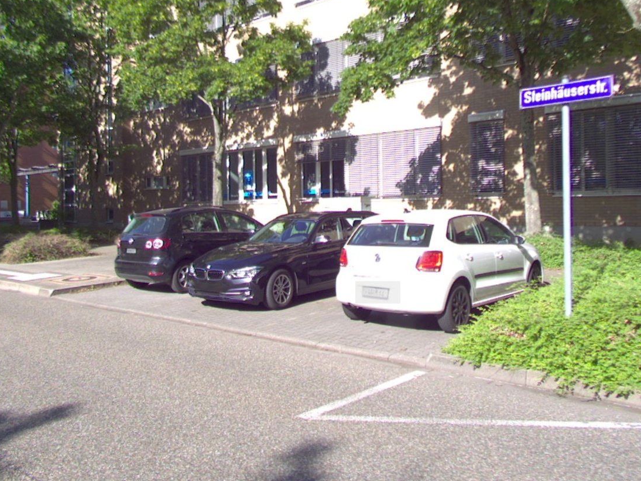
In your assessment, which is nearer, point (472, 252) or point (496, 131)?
point (472, 252)

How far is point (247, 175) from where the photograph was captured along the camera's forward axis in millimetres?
25609

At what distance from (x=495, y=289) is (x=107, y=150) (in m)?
22.3

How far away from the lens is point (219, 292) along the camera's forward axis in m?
8.84

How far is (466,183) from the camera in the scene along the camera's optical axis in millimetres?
18931

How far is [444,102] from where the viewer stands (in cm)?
1926

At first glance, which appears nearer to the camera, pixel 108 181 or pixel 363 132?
pixel 363 132

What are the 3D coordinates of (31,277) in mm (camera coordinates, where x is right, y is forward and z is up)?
(-6845, 13623, -840)

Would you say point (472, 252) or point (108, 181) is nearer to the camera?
point (472, 252)

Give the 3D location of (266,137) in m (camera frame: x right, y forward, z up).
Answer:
(-2.29, 24.49, 4.23)

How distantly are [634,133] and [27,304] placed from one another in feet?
49.9

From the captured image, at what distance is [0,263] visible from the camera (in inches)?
672

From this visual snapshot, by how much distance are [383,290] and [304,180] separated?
16.7 meters

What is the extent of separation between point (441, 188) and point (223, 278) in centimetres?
1201

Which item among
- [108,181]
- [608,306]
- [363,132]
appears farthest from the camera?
[108,181]

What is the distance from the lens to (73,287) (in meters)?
11.7

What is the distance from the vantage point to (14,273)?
47.6 feet

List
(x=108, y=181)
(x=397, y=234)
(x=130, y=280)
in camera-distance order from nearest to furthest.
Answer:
1. (x=397, y=234)
2. (x=130, y=280)
3. (x=108, y=181)

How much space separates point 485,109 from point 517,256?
11.1 meters

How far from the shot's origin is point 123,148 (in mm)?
25469

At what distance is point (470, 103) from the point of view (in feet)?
61.4

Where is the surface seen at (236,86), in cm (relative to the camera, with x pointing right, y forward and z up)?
(-272, 1844, 482)

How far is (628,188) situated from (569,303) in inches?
461
